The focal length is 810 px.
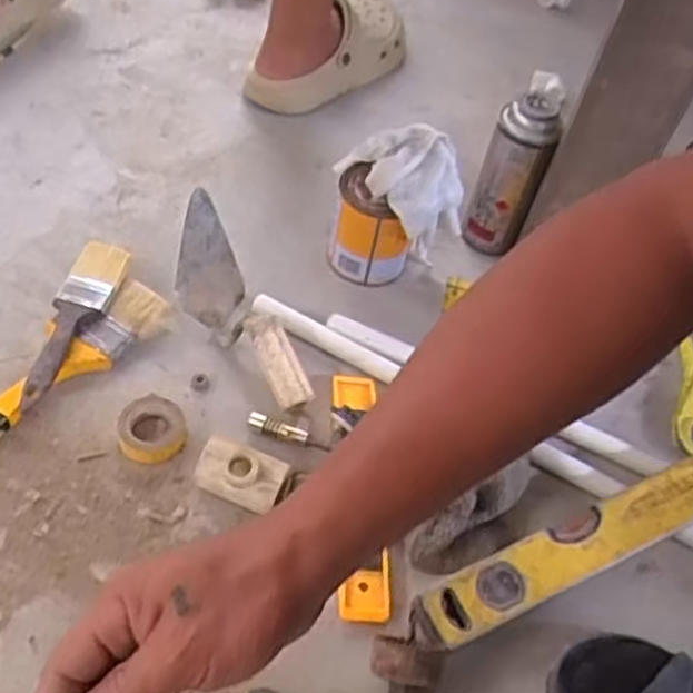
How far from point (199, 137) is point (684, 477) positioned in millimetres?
658

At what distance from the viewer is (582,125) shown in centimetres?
73.9

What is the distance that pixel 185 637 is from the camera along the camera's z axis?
1.097 feet

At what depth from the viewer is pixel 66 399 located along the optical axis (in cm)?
71.2

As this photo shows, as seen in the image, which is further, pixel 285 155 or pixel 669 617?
pixel 285 155

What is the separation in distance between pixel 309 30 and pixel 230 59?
14.9cm

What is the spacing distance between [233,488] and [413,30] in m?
0.862

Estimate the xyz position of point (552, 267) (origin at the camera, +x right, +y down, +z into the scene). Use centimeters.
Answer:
(9.1, -3.5, 35.7)

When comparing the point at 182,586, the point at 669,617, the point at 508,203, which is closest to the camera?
the point at 182,586

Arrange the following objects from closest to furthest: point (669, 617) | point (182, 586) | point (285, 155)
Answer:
point (182, 586) → point (669, 617) → point (285, 155)

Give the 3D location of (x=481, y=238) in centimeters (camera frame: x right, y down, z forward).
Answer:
(15.0, -12.1, 89.9)

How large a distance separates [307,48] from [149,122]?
0.233 metres

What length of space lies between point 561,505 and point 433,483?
0.386 meters

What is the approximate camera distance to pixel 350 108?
1049 millimetres

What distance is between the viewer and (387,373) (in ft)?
2.556

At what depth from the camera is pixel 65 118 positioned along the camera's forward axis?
3.269 ft

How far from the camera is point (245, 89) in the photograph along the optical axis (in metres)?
1.045

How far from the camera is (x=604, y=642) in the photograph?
62.1 centimetres

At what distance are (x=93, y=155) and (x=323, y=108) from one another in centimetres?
30.6

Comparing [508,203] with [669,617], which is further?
[508,203]

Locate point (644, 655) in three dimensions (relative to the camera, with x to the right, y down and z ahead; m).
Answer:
(0.224, 0.232, 0.617)

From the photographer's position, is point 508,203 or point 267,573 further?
point 508,203

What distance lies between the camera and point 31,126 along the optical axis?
97.7 cm
